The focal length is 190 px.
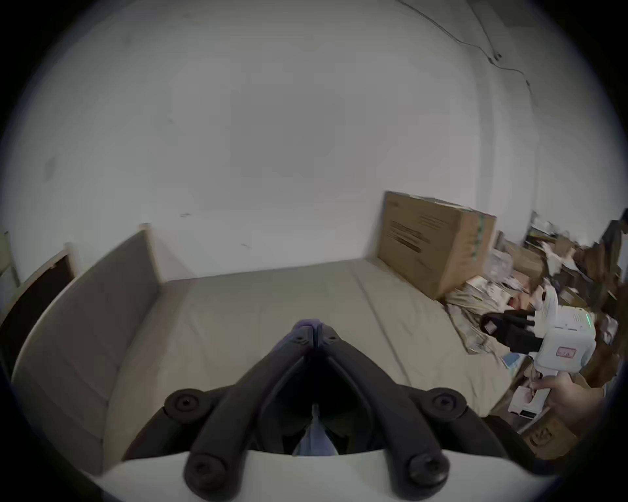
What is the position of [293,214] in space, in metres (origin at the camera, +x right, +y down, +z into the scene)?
(-0.122, -0.218, 1.071)

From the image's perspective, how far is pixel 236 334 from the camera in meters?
0.646

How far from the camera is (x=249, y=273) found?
1098 mm

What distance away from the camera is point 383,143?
1061mm

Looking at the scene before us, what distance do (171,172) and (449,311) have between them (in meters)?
1.603

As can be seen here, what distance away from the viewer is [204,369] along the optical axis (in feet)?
1.563

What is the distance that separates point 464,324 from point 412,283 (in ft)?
1.349

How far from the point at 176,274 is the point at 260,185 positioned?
753mm

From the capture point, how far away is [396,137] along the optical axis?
106.8cm

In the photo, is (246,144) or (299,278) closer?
(246,144)

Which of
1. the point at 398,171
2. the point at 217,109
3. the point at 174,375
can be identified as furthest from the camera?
the point at 398,171

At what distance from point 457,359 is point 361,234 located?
97.2cm

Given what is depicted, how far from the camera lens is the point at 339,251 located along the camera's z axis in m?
1.271

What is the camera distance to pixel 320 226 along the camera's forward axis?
1.156 metres

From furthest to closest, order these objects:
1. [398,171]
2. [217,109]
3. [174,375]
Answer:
[398,171] > [217,109] > [174,375]

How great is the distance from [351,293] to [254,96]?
1.187 metres

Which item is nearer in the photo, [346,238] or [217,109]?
[217,109]

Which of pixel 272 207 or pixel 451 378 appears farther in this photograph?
pixel 272 207

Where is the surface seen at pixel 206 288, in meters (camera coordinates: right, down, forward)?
(-0.602, 0.204, 0.917)

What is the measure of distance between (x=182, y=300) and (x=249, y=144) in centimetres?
89.4

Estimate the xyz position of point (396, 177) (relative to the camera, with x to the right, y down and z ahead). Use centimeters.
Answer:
(59.1, -53.7, 119.2)

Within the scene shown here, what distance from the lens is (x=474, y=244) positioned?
0.798 metres

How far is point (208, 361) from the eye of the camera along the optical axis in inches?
19.90
